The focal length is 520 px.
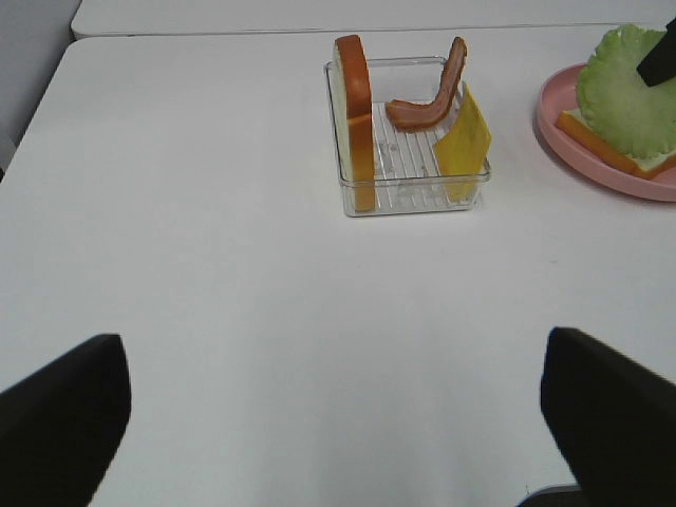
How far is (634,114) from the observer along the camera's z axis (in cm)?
50.4

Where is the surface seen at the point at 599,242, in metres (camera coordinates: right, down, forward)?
(0.236, 0.011, 0.470)

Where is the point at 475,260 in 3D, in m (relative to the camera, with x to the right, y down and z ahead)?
(0.122, 0.026, 0.455)

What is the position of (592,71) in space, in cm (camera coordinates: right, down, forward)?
(25.2, -15.6, 51.7)

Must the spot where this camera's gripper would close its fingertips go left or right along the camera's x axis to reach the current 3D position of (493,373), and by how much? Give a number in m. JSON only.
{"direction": "right", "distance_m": 0.117}

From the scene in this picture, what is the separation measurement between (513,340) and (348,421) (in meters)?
0.144

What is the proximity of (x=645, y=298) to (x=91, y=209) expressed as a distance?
0.489 m

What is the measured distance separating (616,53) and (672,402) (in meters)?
0.503

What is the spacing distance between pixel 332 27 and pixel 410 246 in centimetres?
38.0

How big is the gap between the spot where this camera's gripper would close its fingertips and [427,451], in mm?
263

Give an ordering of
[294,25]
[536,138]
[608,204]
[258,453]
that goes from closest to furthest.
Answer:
[258,453] < [608,204] < [536,138] < [294,25]

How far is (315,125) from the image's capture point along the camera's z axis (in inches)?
22.52

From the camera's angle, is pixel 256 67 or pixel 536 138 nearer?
pixel 536 138

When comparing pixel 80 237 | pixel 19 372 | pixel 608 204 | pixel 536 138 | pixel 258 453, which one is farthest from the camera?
pixel 536 138

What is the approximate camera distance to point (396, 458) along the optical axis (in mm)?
346

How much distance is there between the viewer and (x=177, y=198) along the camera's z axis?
0.497 meters

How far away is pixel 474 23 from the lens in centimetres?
71.5

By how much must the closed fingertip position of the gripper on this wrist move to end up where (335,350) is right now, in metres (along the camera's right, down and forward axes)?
(0.000, 0.059, 0.276)

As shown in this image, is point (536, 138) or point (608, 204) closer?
point (608, 204)

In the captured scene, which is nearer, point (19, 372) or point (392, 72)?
point (19, 372)

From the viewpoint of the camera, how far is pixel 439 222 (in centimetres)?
48.3

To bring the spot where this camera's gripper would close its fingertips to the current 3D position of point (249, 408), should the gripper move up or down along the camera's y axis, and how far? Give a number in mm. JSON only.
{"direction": "down", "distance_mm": 93}

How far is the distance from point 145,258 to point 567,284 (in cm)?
35.9

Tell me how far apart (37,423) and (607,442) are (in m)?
0.100

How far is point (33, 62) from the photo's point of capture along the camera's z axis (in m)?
0.609

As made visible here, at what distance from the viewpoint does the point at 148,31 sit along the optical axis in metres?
0.691

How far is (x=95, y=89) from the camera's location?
607mm
